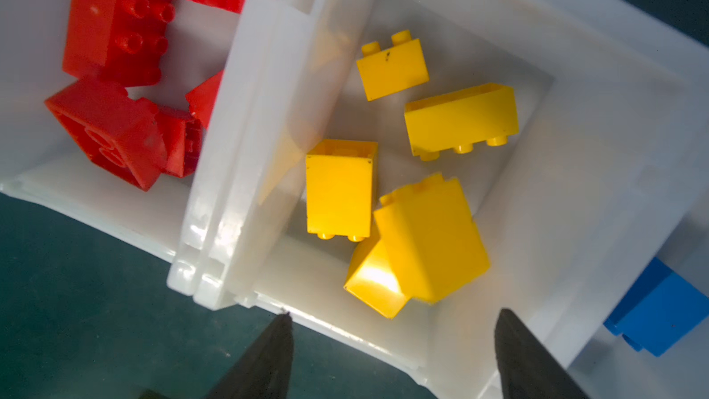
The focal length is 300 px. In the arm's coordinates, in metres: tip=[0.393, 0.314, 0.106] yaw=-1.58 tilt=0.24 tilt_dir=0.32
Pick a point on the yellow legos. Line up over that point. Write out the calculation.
Yellow legos: at (429, 235)
Spot straight below the gripper: (387, 275)
Offset right in the image ≈ 0.017 m
Offset up in the image ≈ 0.016 m
Image right, in the arm's axes = (cos(yaw), sin(yaw)) = (cos(-1.58), sin(-1.58)) = (-0.009, -1.000)
Image up, in the arm's axes = (-sin(yaw), cos(yaw)) = (1.000, -0.009)
Move = offset right * image right + offset up * image up = 0.017 * (-0.009, -1.000) + 0.016 * (1.000, -0.009) = (0.016, -0.017) m
Target = tip + move = (0.393, 0.314) + (0.016, -0.017) = (0.409, 0.297) m
Length of the move = sqrt(0.016^2 + (-0.017)^2) = 0.023 m
Already lined up (within 0.02 m)? 0.023 >= 0.02, so no
